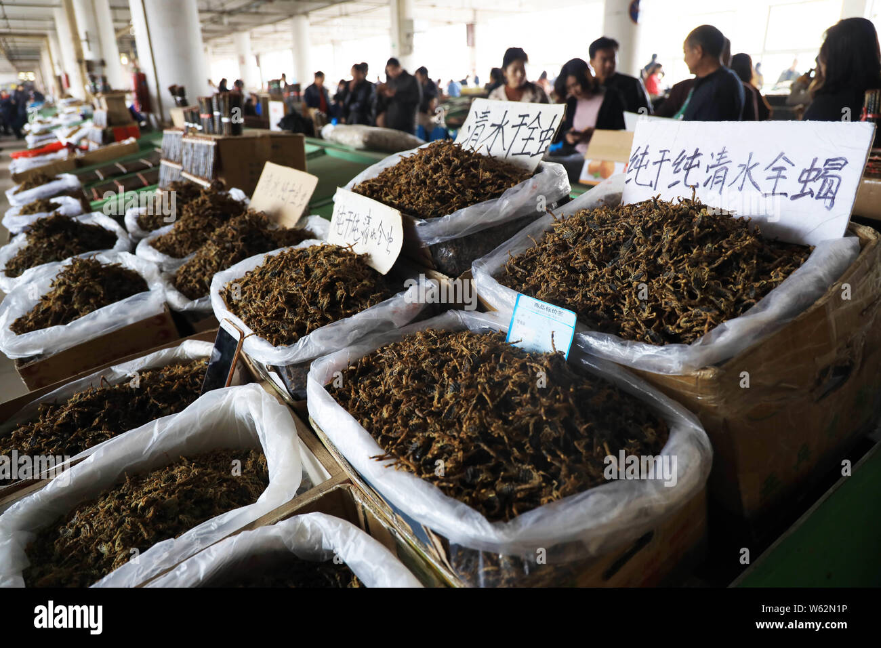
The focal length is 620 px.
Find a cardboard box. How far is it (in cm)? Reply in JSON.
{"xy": [605, 569], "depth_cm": 80.2}
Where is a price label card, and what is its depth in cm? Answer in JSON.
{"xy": [755, 171], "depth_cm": 107.8}
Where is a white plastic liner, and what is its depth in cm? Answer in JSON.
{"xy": [536, 525], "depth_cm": 74.4}
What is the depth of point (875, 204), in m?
1.298
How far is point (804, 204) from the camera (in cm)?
102.2
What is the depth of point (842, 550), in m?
0.902
